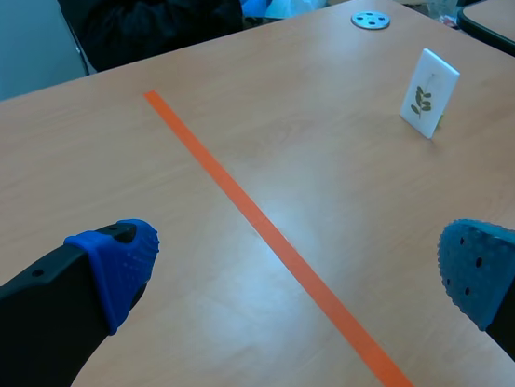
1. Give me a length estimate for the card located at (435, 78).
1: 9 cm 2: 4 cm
1: 9 cm
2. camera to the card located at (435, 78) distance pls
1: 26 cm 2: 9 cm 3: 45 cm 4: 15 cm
3: 45 cm
